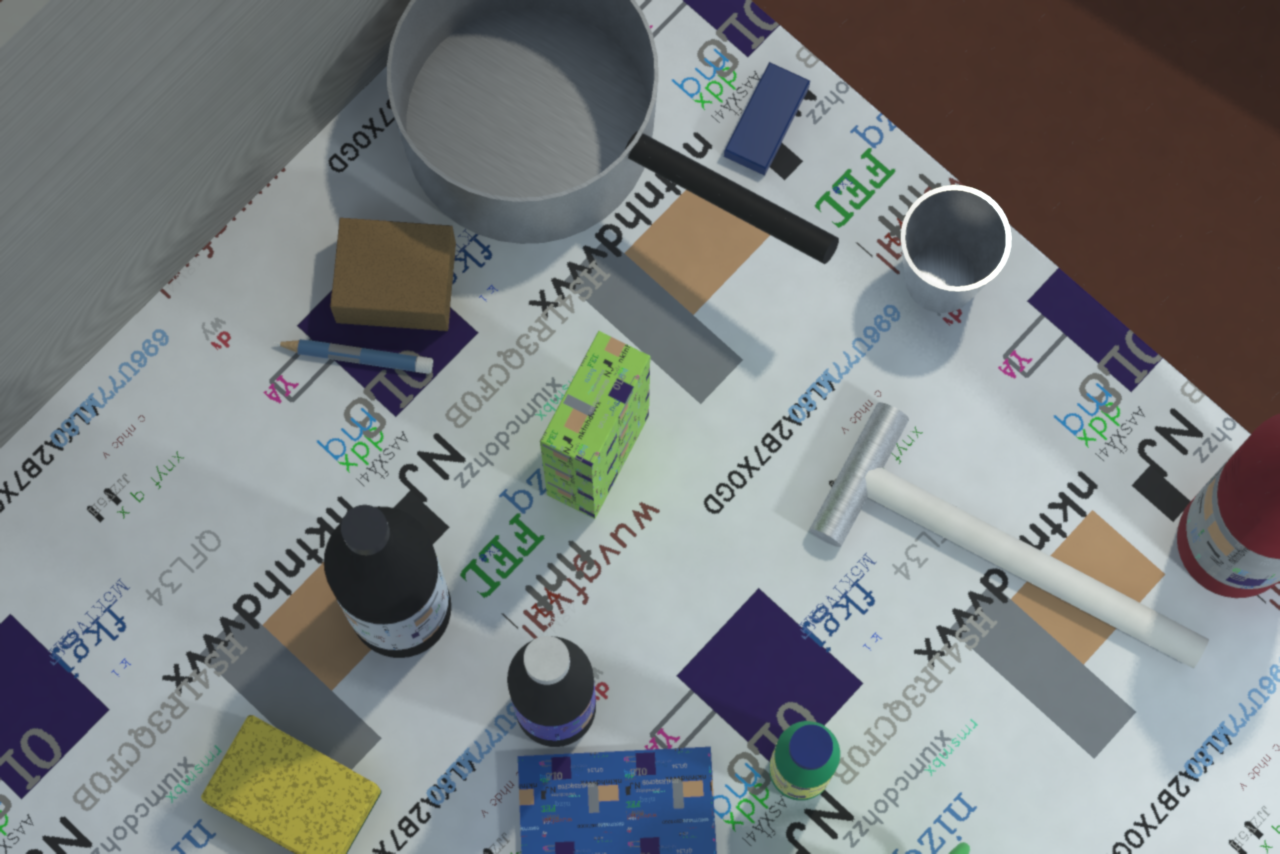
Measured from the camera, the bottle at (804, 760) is 201 centimetres away.
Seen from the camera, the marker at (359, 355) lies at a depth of 220 centimetres.
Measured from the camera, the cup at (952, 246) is 223 centimetres away.
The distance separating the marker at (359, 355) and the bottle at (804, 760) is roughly 47 centimetres.
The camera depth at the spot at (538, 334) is 222 centimetres.
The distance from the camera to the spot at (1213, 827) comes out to 213 centimetres.
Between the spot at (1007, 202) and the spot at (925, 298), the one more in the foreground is the spot at (925, 298).
